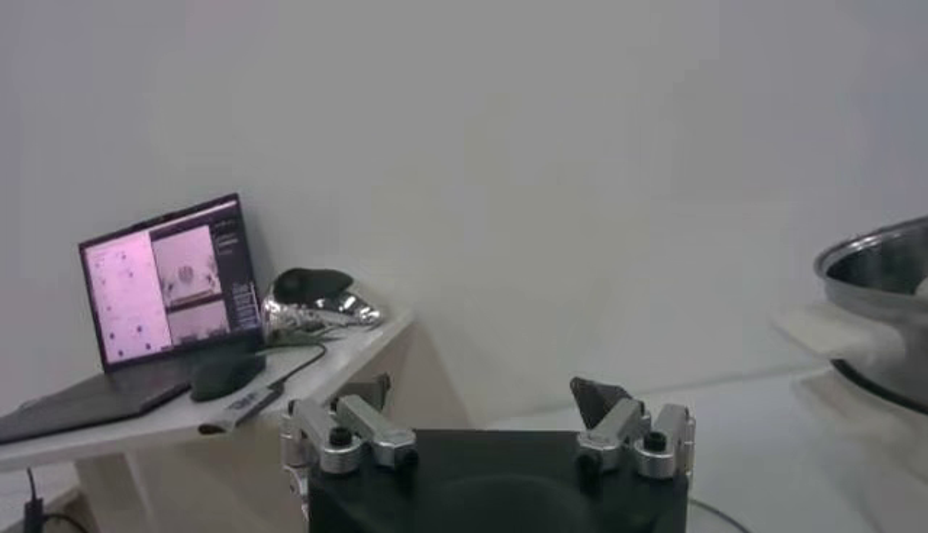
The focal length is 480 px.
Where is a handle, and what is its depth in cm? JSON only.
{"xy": [838, 335], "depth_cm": 31.0}
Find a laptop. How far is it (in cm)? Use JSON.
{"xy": [168, 277], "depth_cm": 82.9}
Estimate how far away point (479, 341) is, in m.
0.774
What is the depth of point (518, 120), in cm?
70.5
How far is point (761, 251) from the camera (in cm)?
66.9
